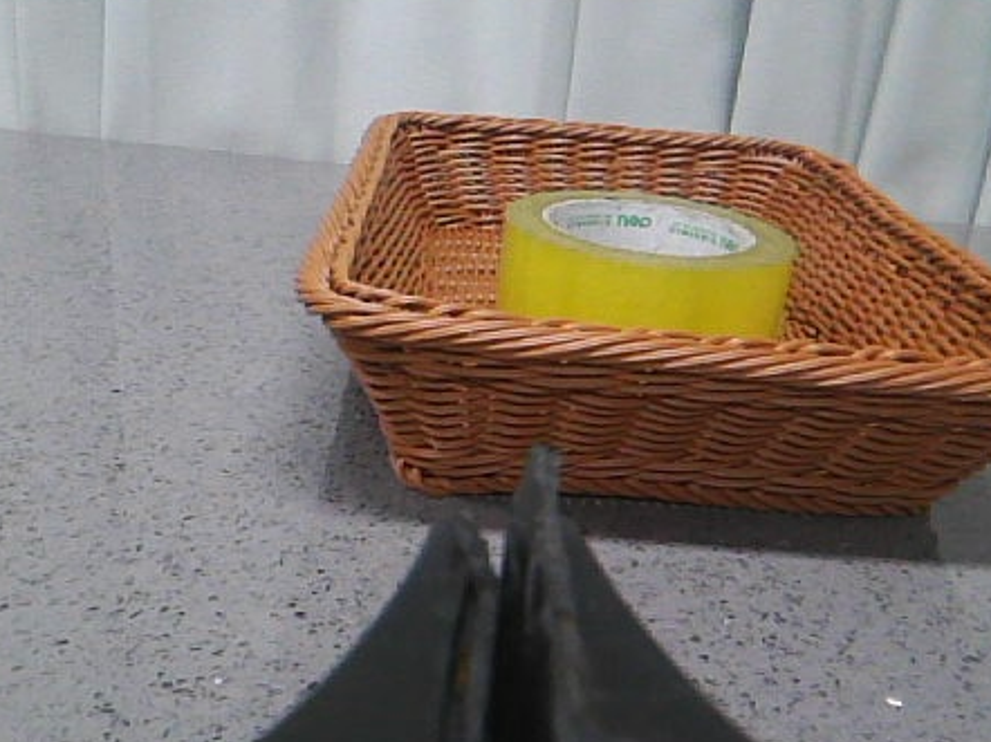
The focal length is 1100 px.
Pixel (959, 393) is 6.0 centimeters above the tabletop.
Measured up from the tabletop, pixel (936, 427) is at 4.6 centimeters.
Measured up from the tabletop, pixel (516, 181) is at 3.8 centimeters.
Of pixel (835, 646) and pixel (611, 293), pixel (611, 293) is higher.
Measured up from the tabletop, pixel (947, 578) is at 0.0 centimeters.
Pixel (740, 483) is 1.5 centimeters above the tabletop.
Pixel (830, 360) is 6.6 centimeters above the tabletop.
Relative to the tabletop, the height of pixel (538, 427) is 3.4 centimeters.
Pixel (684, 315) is 4.8 centimeters above the tabletop.
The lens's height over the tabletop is 16.6 centimeters.
